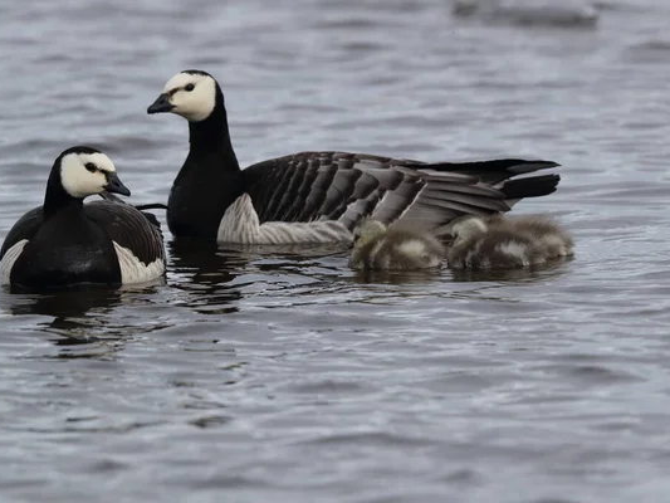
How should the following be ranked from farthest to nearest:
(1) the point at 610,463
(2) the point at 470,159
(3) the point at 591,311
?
(2) the point at 470,159
(3) the point at 591,311
(1) the point at 610,463

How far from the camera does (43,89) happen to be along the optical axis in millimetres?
19126

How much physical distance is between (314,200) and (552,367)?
4.15 meters

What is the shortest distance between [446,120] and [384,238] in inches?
254

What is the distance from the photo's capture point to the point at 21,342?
8938mm

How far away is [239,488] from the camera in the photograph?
259 inches

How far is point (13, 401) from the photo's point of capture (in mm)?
7757

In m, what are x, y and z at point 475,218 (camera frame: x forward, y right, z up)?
(11.62, 0.99, 0.23)

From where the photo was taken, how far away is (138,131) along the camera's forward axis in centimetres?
1690

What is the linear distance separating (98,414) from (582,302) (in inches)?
130

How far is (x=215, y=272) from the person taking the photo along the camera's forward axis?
438 inches

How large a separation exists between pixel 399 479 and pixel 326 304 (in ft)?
10.6

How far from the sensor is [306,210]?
12.0 m

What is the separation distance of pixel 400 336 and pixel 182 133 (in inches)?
334

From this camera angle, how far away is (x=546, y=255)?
10.8 meters

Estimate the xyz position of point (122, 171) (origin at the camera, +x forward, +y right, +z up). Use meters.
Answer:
(15.16, -1.94, 0.73)

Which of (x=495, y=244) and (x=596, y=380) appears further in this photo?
(x=495, y=244)

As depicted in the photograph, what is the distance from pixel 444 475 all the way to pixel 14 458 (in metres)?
1.80

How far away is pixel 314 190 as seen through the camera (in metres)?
12.0

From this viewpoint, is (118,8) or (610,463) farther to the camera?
(118,8)

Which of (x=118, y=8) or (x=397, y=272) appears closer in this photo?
(x=397, y=272)

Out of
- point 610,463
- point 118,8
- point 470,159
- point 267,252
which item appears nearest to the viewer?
point 610,463

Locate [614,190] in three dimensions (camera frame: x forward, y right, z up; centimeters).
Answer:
(1369, 230, 50)
